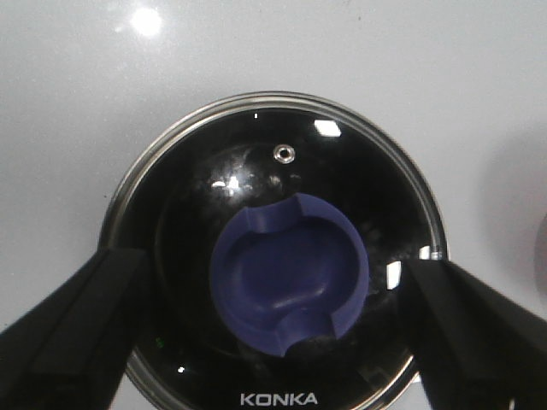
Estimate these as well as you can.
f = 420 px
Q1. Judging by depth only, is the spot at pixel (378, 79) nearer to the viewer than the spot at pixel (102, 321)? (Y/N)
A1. N

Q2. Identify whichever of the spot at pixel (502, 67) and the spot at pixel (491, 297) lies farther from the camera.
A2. spot at pixel (502, 67)

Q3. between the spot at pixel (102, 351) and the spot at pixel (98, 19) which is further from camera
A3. spot at pixel (98, 19)

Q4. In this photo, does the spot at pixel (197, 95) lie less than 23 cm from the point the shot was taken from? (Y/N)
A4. N

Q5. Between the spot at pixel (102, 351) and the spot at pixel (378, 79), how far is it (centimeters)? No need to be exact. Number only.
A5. 28

